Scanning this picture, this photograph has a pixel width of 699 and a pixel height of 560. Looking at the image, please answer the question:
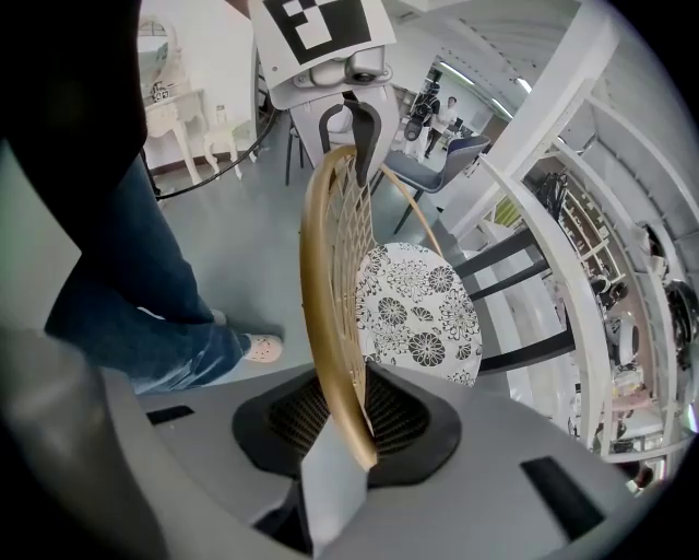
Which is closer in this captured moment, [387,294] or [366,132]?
[366,132]

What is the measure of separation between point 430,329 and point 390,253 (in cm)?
23.1

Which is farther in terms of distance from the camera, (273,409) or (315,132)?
(315,132)

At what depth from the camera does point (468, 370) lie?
0.330m

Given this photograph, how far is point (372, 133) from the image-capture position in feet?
0.469

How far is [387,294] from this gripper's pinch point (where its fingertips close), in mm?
317

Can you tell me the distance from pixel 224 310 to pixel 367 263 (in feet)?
2.993

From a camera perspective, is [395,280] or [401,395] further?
[395,280]

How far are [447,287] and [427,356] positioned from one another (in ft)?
0.716

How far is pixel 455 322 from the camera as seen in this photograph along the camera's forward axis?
16.21 inches

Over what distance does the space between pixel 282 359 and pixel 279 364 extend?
33 millimetres

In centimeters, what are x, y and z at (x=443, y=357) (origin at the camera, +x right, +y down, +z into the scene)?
(22.9, 19.1, 35.2)

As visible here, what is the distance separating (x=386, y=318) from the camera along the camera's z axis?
377mm

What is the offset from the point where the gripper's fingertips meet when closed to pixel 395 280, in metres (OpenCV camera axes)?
(0.128, -0.050, 0.327)

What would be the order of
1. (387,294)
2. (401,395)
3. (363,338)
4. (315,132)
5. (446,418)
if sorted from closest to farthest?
(446,418) → (401,395) → (315,132) → (363,338) → (387,294)

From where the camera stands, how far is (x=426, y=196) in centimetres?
151.1

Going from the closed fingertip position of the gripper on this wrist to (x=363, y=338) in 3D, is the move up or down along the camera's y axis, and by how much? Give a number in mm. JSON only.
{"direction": "down", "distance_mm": 63}

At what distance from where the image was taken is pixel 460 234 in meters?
1.341

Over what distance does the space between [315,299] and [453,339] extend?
0.447 m

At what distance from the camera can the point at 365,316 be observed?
35.0 centimetres

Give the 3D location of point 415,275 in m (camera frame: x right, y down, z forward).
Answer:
(0.184, -0.013, 0.450)

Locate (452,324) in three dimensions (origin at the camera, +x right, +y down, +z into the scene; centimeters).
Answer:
(28.4, 12.5, 40.9)

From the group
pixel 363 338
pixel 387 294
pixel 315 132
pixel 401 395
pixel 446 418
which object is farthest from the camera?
pixel 387 294

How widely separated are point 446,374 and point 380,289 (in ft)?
0.850

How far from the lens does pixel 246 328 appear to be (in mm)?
809

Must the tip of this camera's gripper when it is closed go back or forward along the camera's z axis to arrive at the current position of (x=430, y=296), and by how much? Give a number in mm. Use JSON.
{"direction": "forward", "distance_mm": 333}

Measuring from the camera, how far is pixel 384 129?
139 mm
